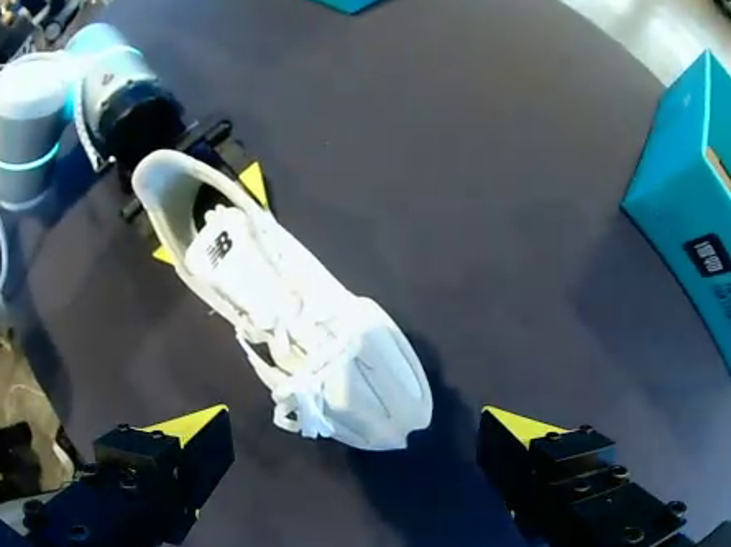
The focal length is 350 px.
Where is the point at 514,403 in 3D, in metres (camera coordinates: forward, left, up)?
(0.282, -0.138, -0.118)

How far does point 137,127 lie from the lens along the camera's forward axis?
220 mm

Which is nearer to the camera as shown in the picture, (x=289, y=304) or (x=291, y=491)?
(x=289, y=304)

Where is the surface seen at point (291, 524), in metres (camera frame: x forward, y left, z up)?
(0.263, 0.070, -0.240)

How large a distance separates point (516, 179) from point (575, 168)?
0.084 metres

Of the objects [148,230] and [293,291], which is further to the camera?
[148,230]

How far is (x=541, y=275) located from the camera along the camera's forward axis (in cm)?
30.2

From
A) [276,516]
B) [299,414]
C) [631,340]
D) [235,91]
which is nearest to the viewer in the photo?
[299,414]

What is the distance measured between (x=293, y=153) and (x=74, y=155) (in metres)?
0.345

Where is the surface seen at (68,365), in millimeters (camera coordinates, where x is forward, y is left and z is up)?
(290, 357, -107)

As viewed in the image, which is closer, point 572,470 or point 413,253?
point 572,470

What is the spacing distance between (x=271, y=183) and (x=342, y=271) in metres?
0.114

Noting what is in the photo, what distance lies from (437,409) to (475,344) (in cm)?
6.7

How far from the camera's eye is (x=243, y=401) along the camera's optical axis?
0.937ft

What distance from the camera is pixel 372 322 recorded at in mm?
225

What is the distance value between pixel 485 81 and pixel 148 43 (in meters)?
0.500

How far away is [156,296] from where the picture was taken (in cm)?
30.4

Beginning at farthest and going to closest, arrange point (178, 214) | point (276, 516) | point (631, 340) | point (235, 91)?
point (235, 91) > point (631, 340) > point (276, 516) > point (178, 214)

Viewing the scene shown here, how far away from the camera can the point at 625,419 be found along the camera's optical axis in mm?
272

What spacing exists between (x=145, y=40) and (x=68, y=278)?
15.40 inches

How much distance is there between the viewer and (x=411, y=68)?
0.346m

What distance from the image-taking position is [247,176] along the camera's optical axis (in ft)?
0.927

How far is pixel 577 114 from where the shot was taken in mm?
336
